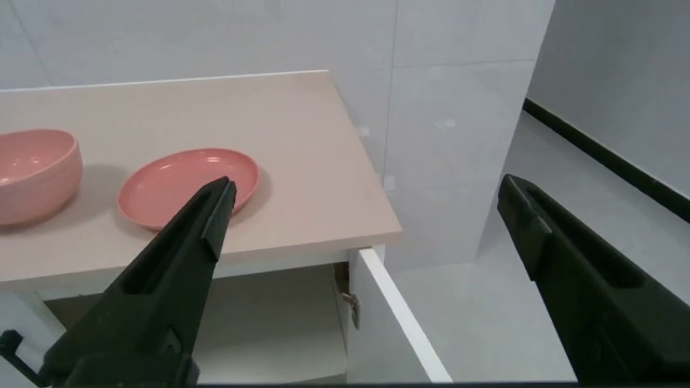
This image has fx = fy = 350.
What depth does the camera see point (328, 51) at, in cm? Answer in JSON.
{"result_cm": 85.1}

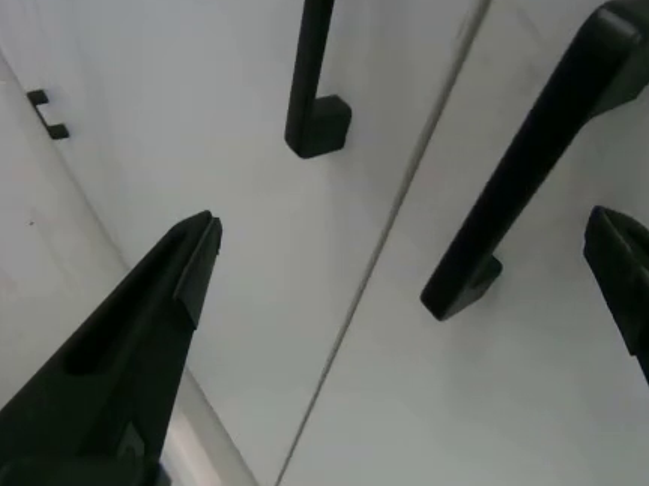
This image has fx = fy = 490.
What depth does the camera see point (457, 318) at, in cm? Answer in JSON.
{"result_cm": 17.8}

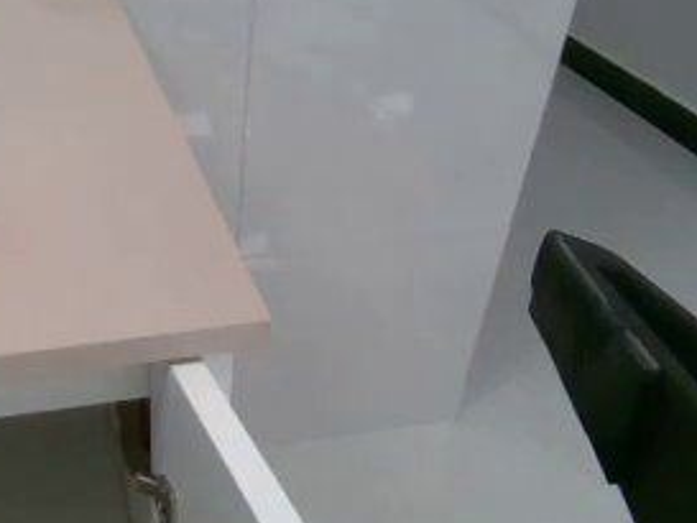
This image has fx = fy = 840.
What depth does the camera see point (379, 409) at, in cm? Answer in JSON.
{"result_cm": 138.0}

